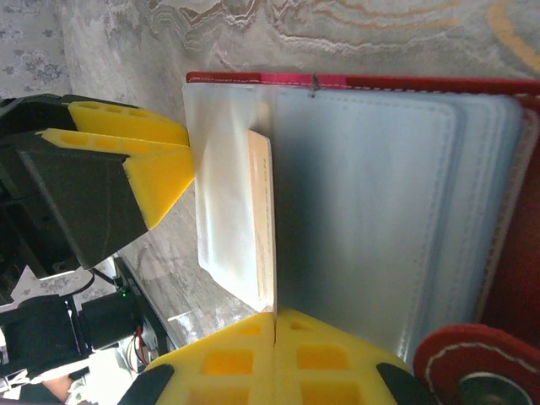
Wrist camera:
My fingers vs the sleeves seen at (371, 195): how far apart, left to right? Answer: About 0.024 metres right.
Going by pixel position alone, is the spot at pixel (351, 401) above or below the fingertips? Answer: In the camera image, the spot at pixel (351, 401) is below the fingertips.
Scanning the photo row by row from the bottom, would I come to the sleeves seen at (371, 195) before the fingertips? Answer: No.
